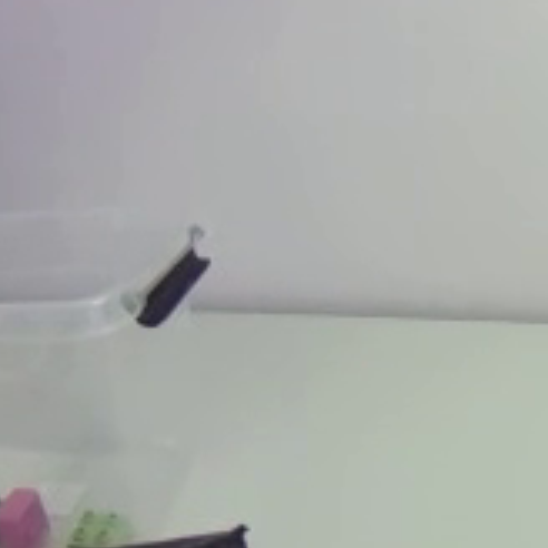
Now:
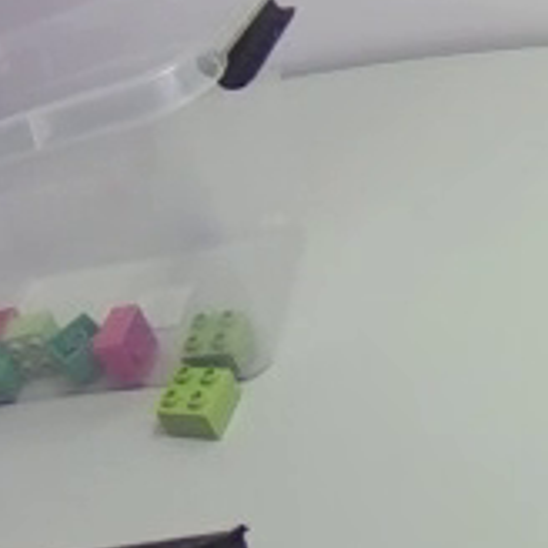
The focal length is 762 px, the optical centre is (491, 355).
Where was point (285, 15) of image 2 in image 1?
[201, 265]
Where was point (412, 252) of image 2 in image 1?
[281, 490]
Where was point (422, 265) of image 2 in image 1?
[287, 503]
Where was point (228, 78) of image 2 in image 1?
[145, 316]
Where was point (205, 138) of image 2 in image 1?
[117, 363]
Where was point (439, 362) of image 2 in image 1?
out of view
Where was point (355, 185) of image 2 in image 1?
[242, 422]
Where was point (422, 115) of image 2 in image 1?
[312, 367]
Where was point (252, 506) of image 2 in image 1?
out of view
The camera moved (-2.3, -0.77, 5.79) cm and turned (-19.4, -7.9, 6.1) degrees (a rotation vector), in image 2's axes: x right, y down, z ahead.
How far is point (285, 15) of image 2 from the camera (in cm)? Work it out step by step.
Match in image 1: (201, 265)
Lens distortion: too large to triangulate
Depth ~ 35.1 cm
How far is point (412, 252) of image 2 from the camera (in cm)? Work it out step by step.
Match in image 1: (281, 490)
Lens distortion: too large to triangulate
Depth ~ 44.9 cm
